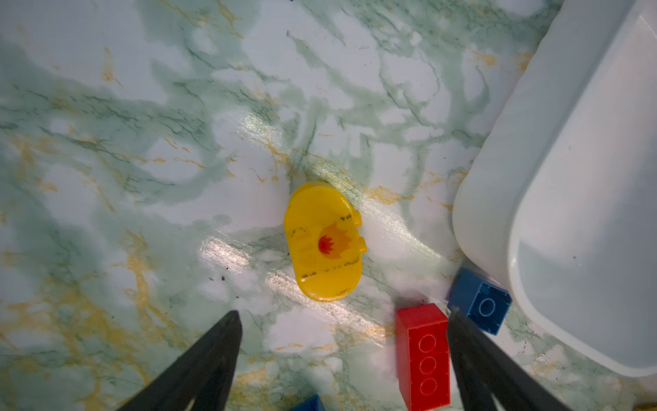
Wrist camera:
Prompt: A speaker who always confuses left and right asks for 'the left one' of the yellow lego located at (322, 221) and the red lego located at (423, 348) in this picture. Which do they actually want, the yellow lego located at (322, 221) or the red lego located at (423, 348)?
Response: the red lego

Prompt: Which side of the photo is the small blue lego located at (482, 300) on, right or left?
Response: right

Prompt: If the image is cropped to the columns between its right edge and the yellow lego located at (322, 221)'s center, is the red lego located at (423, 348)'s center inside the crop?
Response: yes

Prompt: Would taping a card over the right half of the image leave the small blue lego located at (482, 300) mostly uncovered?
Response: no

